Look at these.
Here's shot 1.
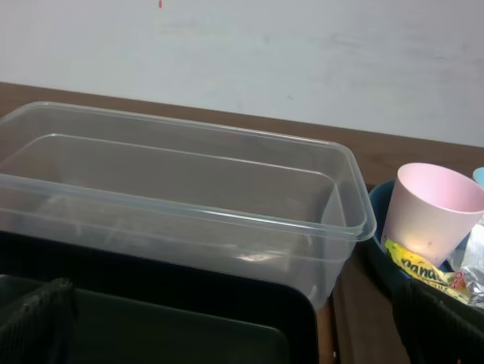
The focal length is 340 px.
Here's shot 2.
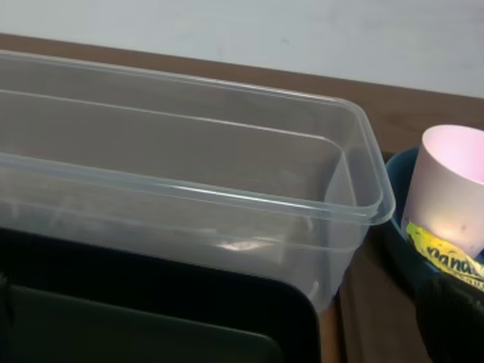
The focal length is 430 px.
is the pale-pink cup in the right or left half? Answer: right
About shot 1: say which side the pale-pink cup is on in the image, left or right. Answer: right
